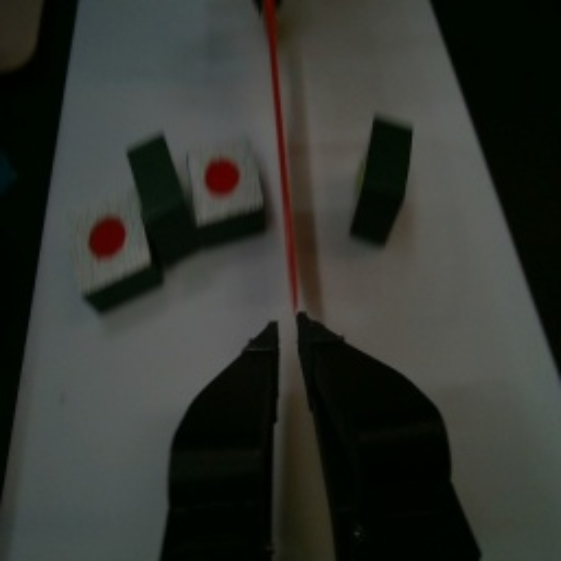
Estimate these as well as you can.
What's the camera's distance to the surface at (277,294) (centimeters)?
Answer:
16.9 cm
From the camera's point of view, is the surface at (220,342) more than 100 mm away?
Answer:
yes
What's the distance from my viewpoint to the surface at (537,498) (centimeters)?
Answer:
14.1 cm
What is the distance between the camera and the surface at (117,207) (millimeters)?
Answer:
160 mm
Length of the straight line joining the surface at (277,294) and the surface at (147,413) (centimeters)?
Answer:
7.4 cm
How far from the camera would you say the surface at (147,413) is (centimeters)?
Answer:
15.6 cm
